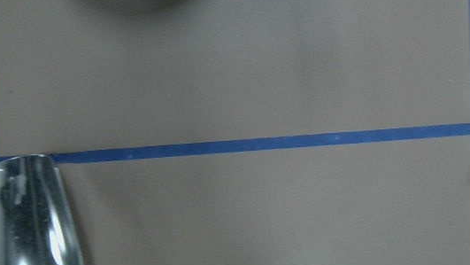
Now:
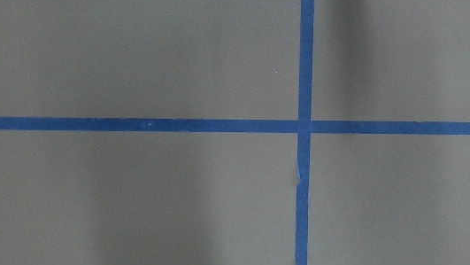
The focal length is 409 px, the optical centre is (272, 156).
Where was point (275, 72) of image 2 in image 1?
[449, 80]
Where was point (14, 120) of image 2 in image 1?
[212, 144]
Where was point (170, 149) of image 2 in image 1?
[356, 159]
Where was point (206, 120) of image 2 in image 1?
[388, 129]
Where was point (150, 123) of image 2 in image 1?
[336, 137]
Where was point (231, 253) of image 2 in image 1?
[416, 251]
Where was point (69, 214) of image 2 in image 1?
[266, 227]
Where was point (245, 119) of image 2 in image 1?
[423, 125]
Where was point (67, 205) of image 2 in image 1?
[264, 218]
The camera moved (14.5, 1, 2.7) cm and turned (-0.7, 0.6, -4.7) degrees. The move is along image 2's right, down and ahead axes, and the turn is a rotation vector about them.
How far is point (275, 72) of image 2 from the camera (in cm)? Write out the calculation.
Same point in image 1: (449, 80)
Lens distortion: small
Corrected for the turn = (449, 80) rotated by (0.7, -0.6, 4.7) degrees = (450, 90)
Disparity in x = 450 - 275 = 175 px
Pixels from centre = 450 - 272 = 178 px
Depth = (focal length * move right - pixels from centre * move ahead) / disparity = (409 * 14.5 - 178 * 2.7) / 175 = (5930.5 - 480.6) / 175 = 5449.9 / 175 = 31.1 cm
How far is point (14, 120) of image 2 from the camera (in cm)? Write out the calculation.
Same point in image 1: (212, 144)
Lens distortion: small
Corrected for the turn = (212, 144) rotated by (0.7, -0.6, 4.7) degrees = (209, 134)
Disparity in x = 209 - 14 = 195 px
Pixels from centre = 209 - 272 = -63 px
Depth = (focal length * move right - pixels from centre * move ahead) / disparity = (409 * 14.5 - (-63) * 2.7) / 195 = (5930.5 - (-170.1)) / 195 = 6100.6 / 195 = 31.3 cm
